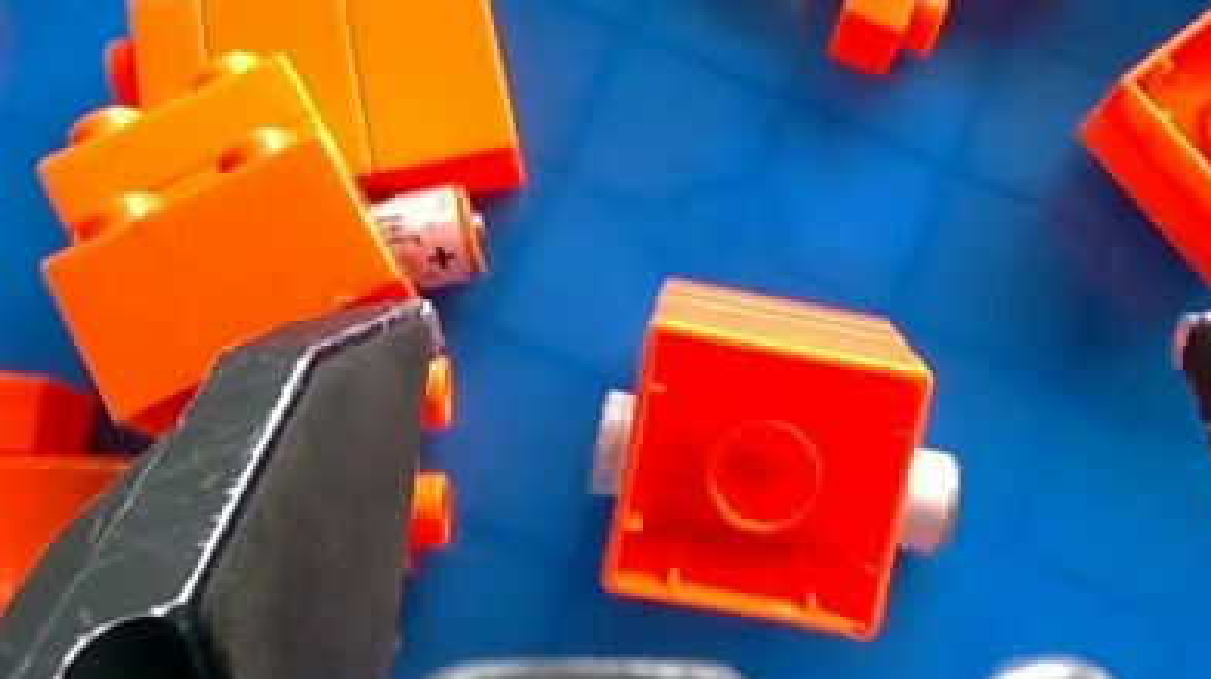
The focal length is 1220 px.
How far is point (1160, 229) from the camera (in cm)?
17.4
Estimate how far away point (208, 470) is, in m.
0.070
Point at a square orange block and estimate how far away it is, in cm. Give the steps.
Pixel: (767, 458)
Edges: (630, 433), (903, 484)
Size in pixels = sqrt((903 - 630)^2 + (484 - 433)^2) = 278 px
Actual size ≈ 3.0 cm
Distance from the camera = focal length * actual size / size in pixels = 1220 * 3.0 / 278 = 13.2 cm
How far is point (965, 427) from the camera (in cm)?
16.7
